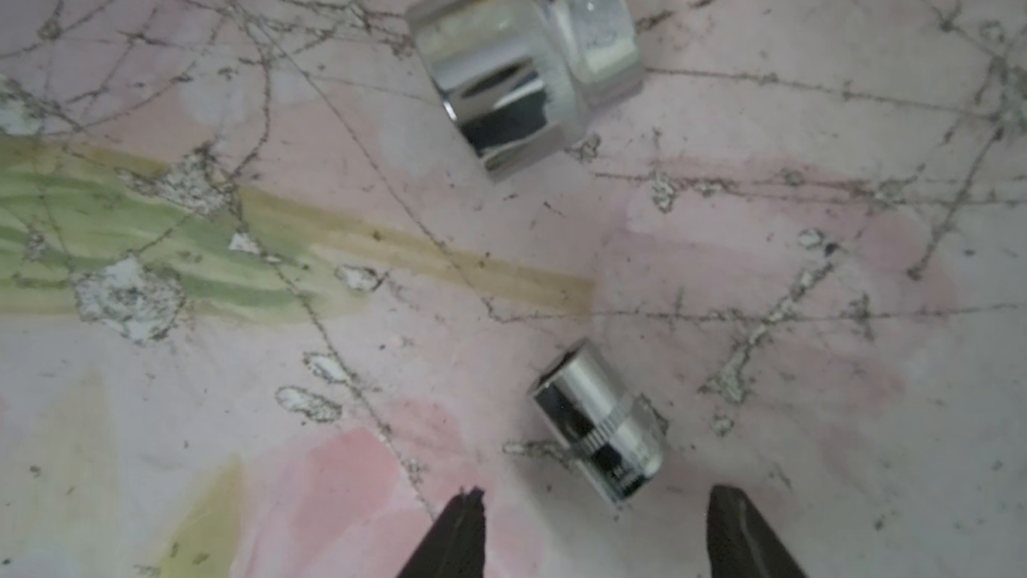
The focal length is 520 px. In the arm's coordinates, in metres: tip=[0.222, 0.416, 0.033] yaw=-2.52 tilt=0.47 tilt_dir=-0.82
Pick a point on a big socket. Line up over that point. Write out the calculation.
Big socket: pixel (527, 53)
Going straight down, the gripper lands at: (599, 473)
Offset right in the image: about -0.010 m
Offset up in the image: about 0.075 m
Image right, in the arm's axes = (cos(yaw), sin(yaw)) = (cos(-2.52), sin(-2.52)) = (-0.813, -0.582)
Image up, in the arm's axes = (-sin(yaw), cos(yaw)) = (0.582, -0.813)
Move = offset right * image right + offset up * image up = -0.010 * (-0.813, -0.582) + 0.075 * (0.582, -0.813) = (0.052, -0.055) m
Goal = tip + move = (0.222, 0.416) + (0.052, -0.055) = (0.274, 0.361) m
Distance to move = sqrt(0.052^2 + (-0.055)^2) = 0.076 m
Lined up to begin with (within 0.02 m)? 0.076 >= 0.02, so no
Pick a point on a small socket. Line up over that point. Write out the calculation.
Small socket: pixel (600, 419)
Going straight down, the gripper lands at: (599, 473)
Offset right in the image: about 0.001 m
Offset up in the image: about 0.017 m
Image right, in the arm's axes = (cos(yaw), sin(yaw)) = (cos(-2.52), sin(-2.52)) = (-0.813, -0.582)
Image up, in the arm's axes = (-sin(yaw), cos(yaw)) = (0.582, -0.813)
Move = offset right * image right + offset up * image up = 0.001 * (-0.813, -0.582) + 0.017 * (0.582, -0.813) = (0.009, -0.014) m
Goal = tip + move = (0.222, 0.416) + (0.009, -0.014) = (0.231, 0.402) m
Distance to move = sqrt(0.009^2 + (-0.014)^2) = 0.017 m
Lined up to begin with (within 0.02 m)? 0.017 < 0.02, so yes
